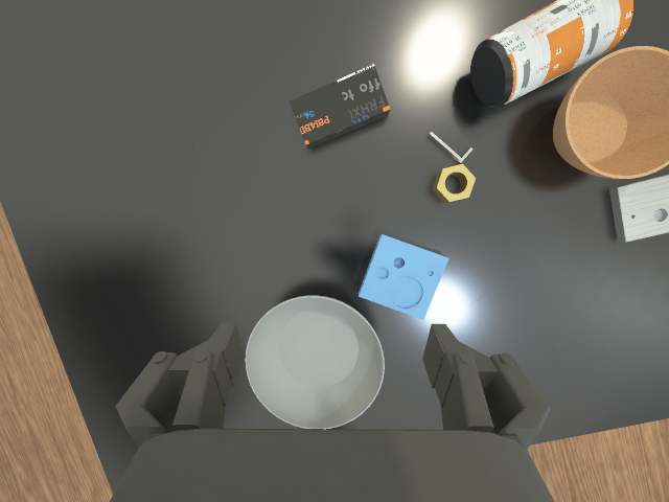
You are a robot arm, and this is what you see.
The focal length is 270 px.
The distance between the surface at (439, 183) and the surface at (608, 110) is 204 mm.
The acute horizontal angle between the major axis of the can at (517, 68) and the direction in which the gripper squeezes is 27°.
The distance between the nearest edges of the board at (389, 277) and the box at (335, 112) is 130 mm.
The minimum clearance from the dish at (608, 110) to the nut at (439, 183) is 84 mm.
